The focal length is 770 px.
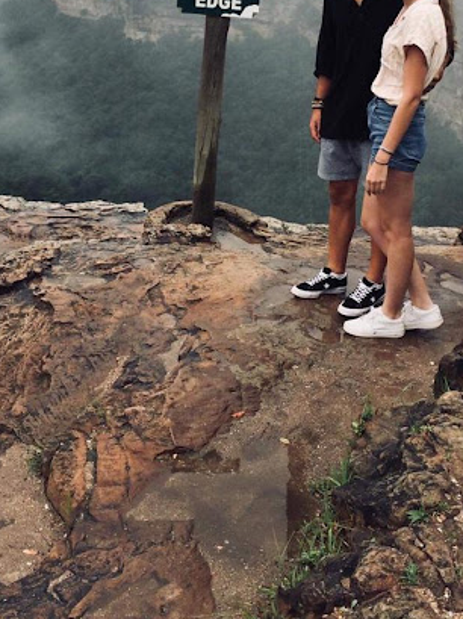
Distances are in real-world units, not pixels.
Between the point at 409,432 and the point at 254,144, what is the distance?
4886 centimetres

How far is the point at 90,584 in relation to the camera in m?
2.54

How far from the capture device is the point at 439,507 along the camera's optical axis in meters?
2.32

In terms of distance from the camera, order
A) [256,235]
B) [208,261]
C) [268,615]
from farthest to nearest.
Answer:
1. [256,235]
2. [208,261]
3. [268,615]

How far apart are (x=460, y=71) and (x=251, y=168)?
2116cm

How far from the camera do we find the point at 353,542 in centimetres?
239

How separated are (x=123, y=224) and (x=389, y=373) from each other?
5.12 meters

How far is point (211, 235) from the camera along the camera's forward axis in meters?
6.28

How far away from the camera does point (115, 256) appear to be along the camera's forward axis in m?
4.67

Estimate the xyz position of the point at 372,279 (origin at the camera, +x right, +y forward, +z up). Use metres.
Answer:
(0.73, 4.04, 0.16)

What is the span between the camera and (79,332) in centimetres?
387

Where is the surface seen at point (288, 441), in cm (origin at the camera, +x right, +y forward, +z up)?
(22, 317, -52)

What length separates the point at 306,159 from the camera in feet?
162

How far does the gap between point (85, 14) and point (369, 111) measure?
8022 cm

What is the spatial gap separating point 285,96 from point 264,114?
3.22 m

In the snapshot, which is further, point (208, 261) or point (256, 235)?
point (256, 235)

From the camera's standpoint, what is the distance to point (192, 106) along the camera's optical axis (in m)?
56.9

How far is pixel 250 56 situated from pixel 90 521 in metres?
61.7

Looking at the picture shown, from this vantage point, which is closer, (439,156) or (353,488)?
(353,488)

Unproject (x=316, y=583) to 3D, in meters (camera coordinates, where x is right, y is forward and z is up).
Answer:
(0.23, 2.23, -0.75)

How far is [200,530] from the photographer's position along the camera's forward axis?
273cm

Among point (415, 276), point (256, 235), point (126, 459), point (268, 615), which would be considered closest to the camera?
point (268, 615)

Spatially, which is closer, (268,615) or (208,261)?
(268,615)
